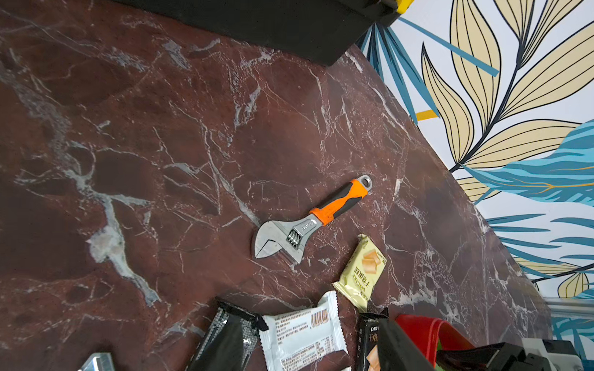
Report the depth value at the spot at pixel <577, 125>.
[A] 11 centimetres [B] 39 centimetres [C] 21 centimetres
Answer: B
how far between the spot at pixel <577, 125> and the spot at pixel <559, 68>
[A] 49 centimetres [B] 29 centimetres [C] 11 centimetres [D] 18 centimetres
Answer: C
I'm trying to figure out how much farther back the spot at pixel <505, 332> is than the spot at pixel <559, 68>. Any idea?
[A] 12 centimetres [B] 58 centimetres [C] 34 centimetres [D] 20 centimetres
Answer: A
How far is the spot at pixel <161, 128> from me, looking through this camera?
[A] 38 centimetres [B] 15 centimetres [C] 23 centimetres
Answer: C
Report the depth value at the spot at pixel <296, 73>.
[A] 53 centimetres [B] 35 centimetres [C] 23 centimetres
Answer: B
